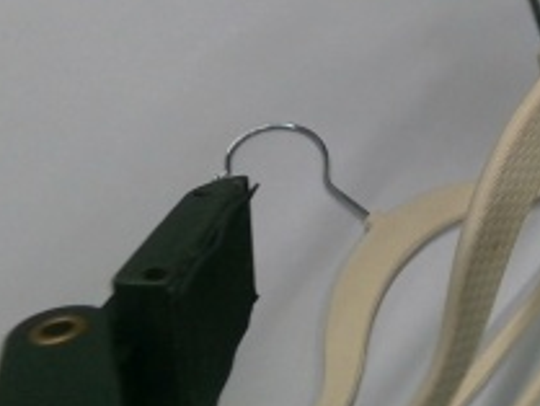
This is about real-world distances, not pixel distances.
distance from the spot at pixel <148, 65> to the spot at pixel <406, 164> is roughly 15.0 centimetres
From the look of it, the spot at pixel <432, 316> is 21.0 centimetres from the camera.
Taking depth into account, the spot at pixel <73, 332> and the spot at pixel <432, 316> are 16.5 centimetres apart.
